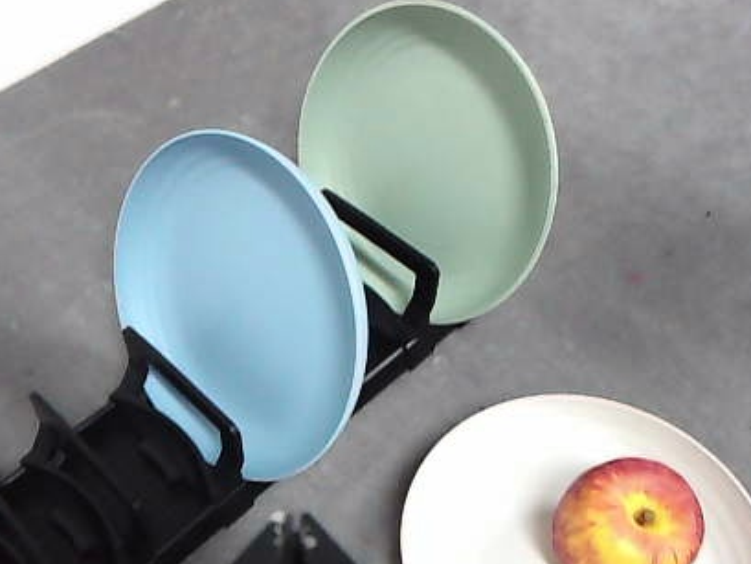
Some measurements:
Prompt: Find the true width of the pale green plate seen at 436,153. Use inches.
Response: 7.5 in.

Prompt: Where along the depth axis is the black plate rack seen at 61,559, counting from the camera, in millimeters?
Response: 486 mm.

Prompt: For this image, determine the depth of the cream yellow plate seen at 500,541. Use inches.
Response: 19.4 in.

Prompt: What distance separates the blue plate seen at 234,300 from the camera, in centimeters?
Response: 49.9 cm.

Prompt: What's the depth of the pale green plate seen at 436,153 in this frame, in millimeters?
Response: 534 mm.

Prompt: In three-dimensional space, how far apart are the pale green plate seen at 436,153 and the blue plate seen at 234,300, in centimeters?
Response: 16.4 cm.

